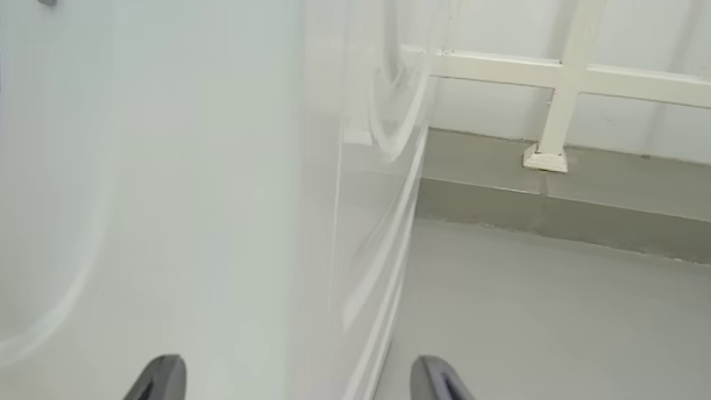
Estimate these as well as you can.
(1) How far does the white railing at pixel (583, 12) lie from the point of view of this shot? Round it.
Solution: 93cm
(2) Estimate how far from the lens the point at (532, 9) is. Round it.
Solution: 98cm
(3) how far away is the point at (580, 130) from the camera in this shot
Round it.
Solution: 112cm
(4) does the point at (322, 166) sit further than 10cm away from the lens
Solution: yep
